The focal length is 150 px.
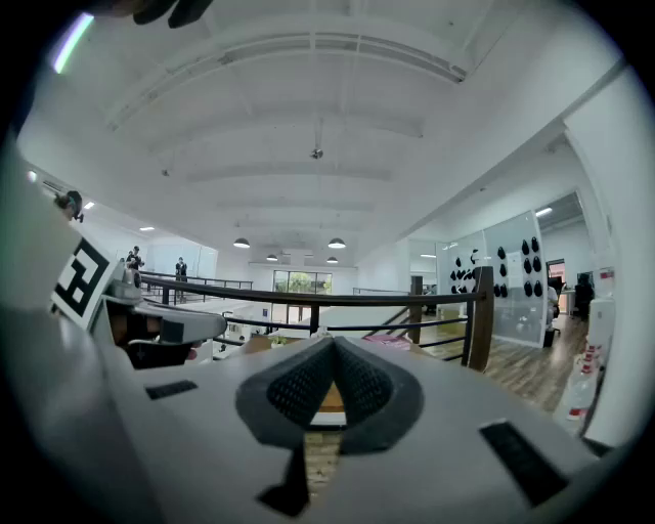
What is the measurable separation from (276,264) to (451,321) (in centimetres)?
596.8

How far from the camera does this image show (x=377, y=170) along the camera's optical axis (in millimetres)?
3218

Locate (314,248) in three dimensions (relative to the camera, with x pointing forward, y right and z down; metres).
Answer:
(6.164, -0.781, -0.468)

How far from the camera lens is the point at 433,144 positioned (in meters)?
1.749

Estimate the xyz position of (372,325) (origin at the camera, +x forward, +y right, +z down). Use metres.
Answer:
(1.064, 0.281, 0.491)

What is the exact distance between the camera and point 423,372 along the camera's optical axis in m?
0.053

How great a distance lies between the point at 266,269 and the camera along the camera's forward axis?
5922mm

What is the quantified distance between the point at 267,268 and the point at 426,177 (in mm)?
5943

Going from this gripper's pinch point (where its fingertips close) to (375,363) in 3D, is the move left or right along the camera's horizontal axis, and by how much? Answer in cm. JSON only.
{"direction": "right", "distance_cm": 2.8}

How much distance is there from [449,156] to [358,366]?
8.106ft

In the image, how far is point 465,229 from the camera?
314.9 centimetres

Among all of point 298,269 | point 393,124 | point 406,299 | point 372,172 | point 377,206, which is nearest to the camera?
point 406,299

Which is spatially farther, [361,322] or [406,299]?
[361,322]

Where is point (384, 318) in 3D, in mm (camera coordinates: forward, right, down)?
(2451, 858, 1011)

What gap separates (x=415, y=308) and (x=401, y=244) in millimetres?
1786

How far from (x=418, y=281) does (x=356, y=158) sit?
2.774 metres

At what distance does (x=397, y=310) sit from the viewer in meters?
2.531

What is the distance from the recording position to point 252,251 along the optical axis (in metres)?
5.948

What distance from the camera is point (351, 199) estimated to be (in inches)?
166.13

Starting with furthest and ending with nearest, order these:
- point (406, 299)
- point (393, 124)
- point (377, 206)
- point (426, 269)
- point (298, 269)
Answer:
point (298, 269) → point (377, 206) → point (426, 269) → point (393, 124) → point (406, 299)

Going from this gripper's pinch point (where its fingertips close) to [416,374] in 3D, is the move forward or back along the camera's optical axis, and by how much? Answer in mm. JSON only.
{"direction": "back", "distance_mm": 54}

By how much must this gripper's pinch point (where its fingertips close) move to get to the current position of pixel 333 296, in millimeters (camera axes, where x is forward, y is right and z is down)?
(940, 1, 202)

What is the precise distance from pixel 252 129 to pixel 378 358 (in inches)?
133.47

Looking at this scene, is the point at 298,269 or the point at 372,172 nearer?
the point at 372,172

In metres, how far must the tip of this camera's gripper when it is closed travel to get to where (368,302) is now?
1.006

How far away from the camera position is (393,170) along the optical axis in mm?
3168

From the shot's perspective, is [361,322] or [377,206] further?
[377,206]
